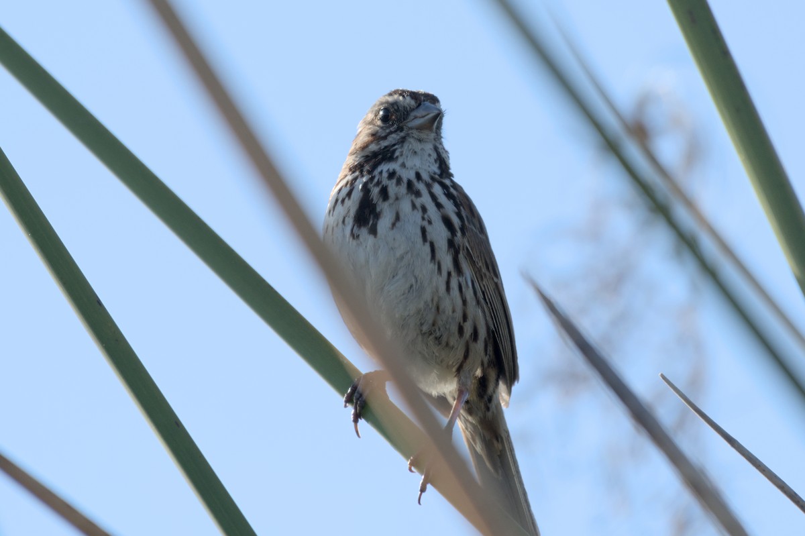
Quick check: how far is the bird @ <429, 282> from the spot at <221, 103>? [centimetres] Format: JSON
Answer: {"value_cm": 21.5}
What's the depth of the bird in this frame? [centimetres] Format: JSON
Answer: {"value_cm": 41.7}
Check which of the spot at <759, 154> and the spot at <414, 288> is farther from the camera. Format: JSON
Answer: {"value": "spot at <414, 288>"}
